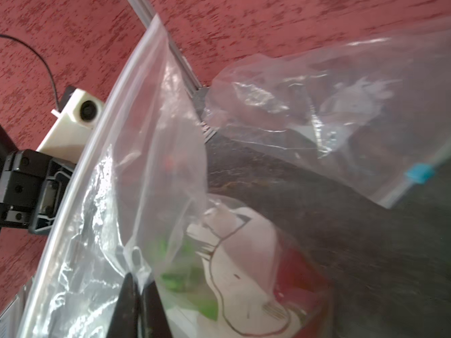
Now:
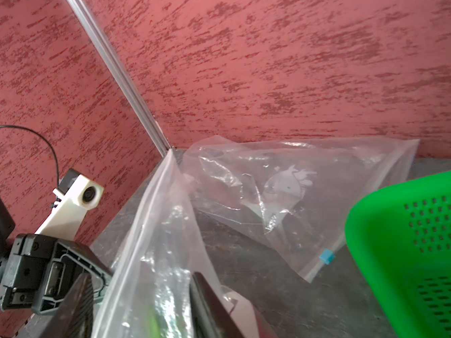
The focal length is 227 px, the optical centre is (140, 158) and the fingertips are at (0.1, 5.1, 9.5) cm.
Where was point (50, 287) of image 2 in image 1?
[45, 205]
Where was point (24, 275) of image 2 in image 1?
[16, 192]
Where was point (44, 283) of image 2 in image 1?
[39, 202]
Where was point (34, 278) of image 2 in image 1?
[30, 197]
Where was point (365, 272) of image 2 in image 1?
out of view
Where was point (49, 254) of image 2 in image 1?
[44, 173]
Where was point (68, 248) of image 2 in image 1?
[62, 165]
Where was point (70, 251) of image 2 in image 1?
[64, 168]
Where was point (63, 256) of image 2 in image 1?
[57, 173]
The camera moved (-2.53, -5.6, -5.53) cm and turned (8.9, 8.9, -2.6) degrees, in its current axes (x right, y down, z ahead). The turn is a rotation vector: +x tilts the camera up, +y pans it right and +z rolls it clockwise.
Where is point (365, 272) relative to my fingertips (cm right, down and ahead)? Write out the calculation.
Match in image 1: out of view, so can't triangulate
Estimated depth: about 21.8 cm
Right of the camera: about 21.8 cm
Down from the camera: about 10.3 cm
From the fingertips = (right, down, depth) - fingertips = (21.8, 10.3, 21.8) - (0.1, 5.1, 9.5) = (21.7, 5.2, 12.3) cm
Between the fingers? no
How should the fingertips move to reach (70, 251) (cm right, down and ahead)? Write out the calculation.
Match in image 1: (64, 168)
Lens distortion: small
With the camera's turn undone = (64, 168) rotated by (-8.9, -8.9, 2.6) degrees = (19, 201)
Parallax in x = 19 - 70 = -51 px
Pixels from centre = 19 - 140 = -121 px
Depth = (focal length * move right - pixels from centre * move ahead) / parallax = (227 * (-2.53) - (-121) * (-5.53)) / (-51) = (-574.31 - 669.13) / (-51) = -1243.44 / (-51) = 24.4 cm
Right of the camera: about -7.5 cm
Down from the camera: about 9.3 cm
From the fingertips = (right, down, depth) - fingertips = (-7.5, 9.3, 24.4) - (0.1, 5.1, 9.5) = (-7.6, 4.2, 14.9) cm
Between the fingers? no
